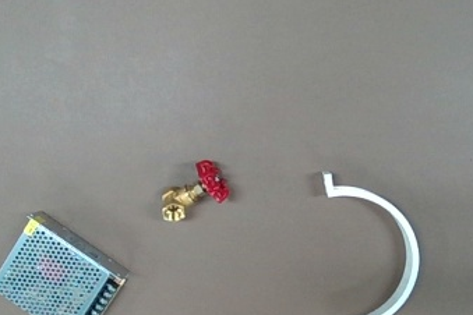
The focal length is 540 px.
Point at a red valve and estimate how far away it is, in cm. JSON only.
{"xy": [211, 180], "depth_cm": 57.5}
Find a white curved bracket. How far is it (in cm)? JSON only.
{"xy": [395, 303], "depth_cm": 60.2}
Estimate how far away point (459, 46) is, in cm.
57.6
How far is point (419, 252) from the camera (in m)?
0.61
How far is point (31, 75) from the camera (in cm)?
61.8
